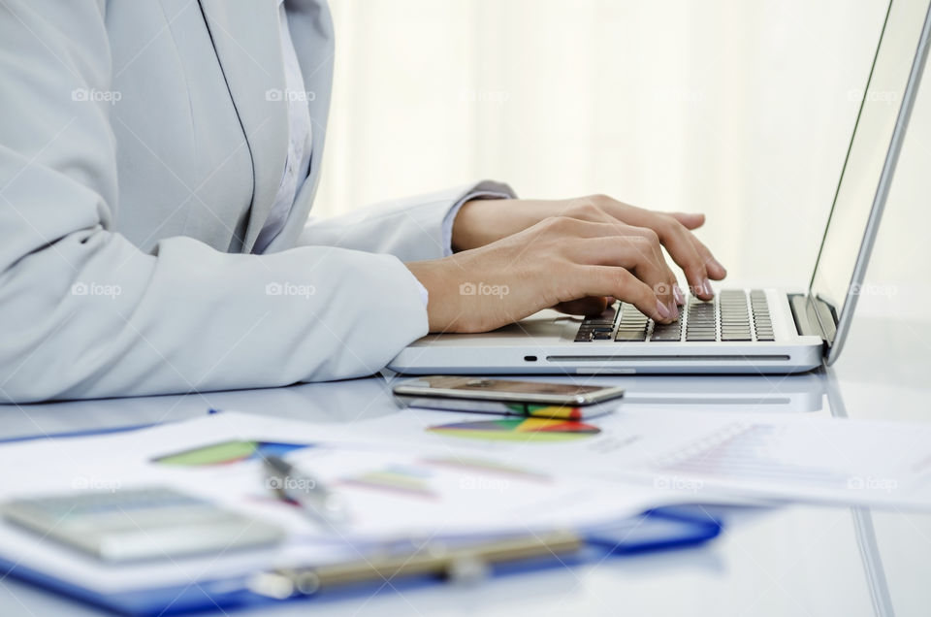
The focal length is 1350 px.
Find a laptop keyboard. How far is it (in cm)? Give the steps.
Position in the image: (690, 322)
Opposite edges: (579, 330), (769, 314)
Apparent size = √((769 − 579)² + (330 − 314)²) = 191 px
True size ≈ 11.8 cm
Distance from the camera = focal length × true size / apparent size = 1350 × 11.8 / 191 = 83.4 cm
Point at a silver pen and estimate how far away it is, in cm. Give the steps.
Position in the image: (304, 491)
Opposite edges: (262, 459), (346, 520)
Apparent size = √((346 − 262)² + (520 − 459)²) = 104 px
True size ≈ 3.7 cm
Distance from the camera = focal length × true size / apparent size = 1350 × 3.7 / 104 = 48.0 cm
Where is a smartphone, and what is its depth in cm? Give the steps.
Position in the image: (506, 397)
Opposite edges: (394, 391), (623, 395)
Apparent size = √((623 − 394)² + (395 − 391)²) = 229 px
True size ≈ 10.5 cm
Distance from the camera = focal length × true size / apparent size = 1350 × 10.5 / 229 = 61.9 cm
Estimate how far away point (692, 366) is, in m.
0.749
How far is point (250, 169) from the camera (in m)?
0.929
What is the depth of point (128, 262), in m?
0.701
